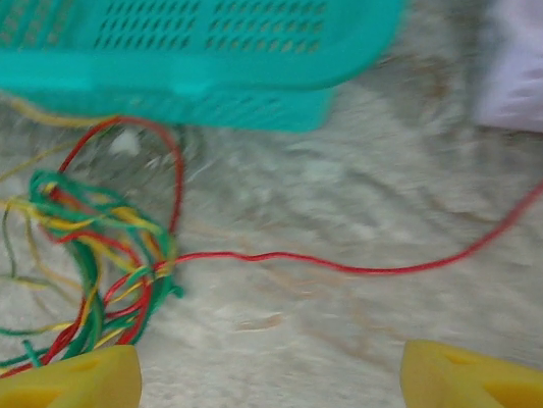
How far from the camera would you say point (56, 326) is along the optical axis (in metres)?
0.230

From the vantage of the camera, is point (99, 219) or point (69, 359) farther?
point (99, 219)

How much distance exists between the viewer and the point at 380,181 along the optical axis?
0.224m

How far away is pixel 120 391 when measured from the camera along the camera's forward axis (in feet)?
0.271

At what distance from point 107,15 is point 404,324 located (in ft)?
0.975

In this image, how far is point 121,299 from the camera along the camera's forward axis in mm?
228

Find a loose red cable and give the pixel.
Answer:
[387,269]

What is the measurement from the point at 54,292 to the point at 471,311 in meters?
0.234

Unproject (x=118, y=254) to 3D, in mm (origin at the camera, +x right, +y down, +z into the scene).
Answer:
(-91, 30, 236)

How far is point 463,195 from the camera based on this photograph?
8.37 inches

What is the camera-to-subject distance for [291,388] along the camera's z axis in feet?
0.647

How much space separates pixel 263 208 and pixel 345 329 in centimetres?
8.0

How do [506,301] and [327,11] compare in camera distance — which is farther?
[327,11]

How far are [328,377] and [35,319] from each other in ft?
0.578

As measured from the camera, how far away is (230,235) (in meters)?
0.230

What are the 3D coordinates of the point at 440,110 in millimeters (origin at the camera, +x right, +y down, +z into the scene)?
(97, -54, 230)

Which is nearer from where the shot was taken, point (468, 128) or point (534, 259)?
point (534, 259)

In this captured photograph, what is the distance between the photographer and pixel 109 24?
297mm
